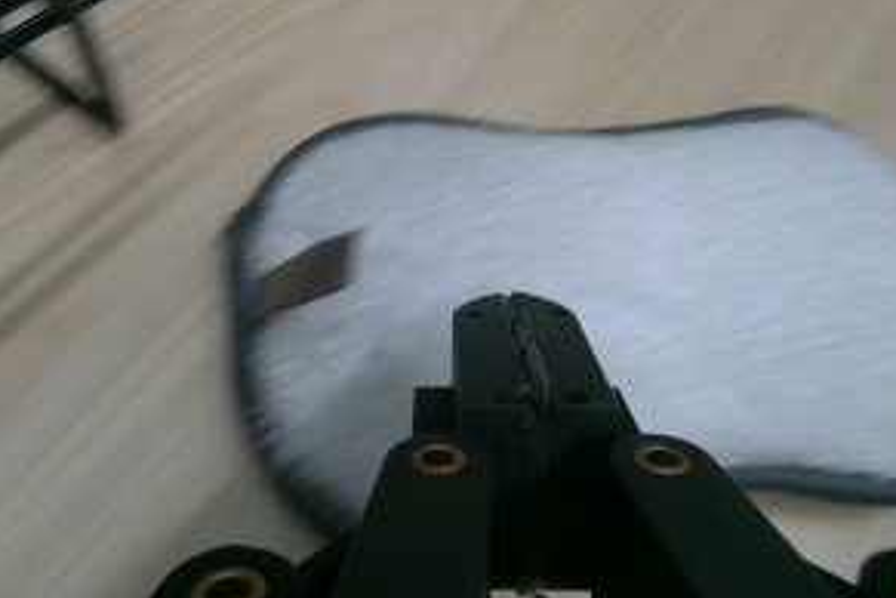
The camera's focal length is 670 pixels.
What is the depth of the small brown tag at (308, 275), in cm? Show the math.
Physical size ≈ 2.5 cm
Edges: (249, 305), (354, 253)
Size in pixels = √((354 - 249)² + (305 - 253)²) = 117 px
Distance from the camera = focal length · physical size / size in pixels = 670 · 2.5 / 117 = 14.3 cm
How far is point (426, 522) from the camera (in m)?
0.061
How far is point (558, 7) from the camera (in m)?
0.192
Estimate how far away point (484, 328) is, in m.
0.097
